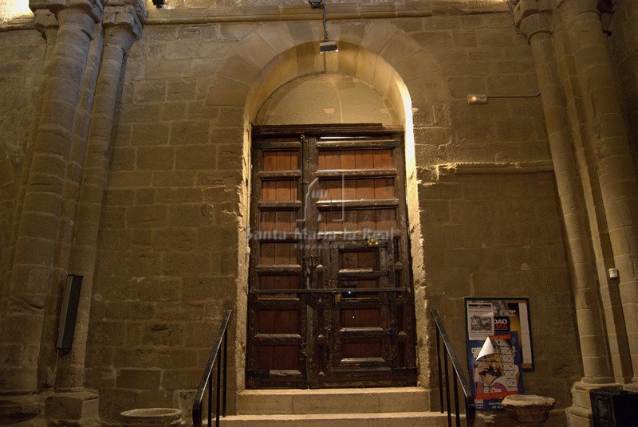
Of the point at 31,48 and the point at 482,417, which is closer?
the point at 482,417

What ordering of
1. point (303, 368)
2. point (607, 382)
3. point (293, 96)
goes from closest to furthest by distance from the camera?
1. point (607, 382)
2. point (303, 368)
3. point (293, 96)

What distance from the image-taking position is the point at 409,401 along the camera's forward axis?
4.24 m

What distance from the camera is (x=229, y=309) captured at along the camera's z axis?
4344mm

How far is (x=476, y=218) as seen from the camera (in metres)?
4.57

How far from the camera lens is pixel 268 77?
17.8 ft

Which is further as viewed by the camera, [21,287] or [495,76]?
[495,76]

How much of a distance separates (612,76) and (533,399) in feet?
9.99

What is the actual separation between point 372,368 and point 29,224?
3.37 m

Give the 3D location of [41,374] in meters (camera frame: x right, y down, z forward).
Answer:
(-2.29, 1.33, 4.09)

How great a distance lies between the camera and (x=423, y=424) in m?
3.89

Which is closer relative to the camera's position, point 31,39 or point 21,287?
point 21,287

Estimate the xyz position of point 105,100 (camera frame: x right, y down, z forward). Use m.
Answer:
(-2.11, -1.11, 4.90)

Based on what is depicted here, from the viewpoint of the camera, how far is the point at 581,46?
4734 mm

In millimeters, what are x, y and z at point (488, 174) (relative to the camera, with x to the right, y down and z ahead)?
(1596, -364, 4676)

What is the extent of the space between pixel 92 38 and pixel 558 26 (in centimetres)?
472

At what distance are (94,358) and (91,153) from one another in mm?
1891

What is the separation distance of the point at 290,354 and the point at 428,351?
1371mm

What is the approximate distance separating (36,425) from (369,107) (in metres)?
4.44

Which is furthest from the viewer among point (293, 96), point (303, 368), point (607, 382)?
point (293, 96)

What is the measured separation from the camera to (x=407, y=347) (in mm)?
4832

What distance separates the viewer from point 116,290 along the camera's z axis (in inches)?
176

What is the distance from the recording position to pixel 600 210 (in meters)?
4.32
